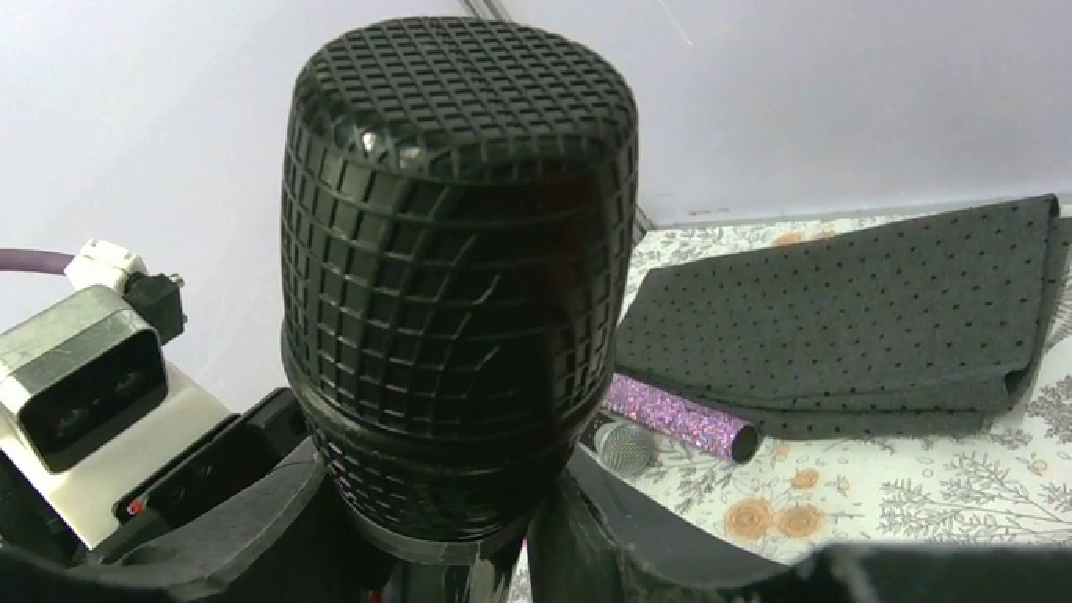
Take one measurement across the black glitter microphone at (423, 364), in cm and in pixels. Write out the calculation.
Physical span ≈ 4.4 cm
Endpoints: (283, 360), (611, 370)
Apparent span = √((611 - 283)² + (370 - 360)²) = 328 px
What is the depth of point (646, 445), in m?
0.661
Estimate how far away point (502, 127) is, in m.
0.067
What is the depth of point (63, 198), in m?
0.657
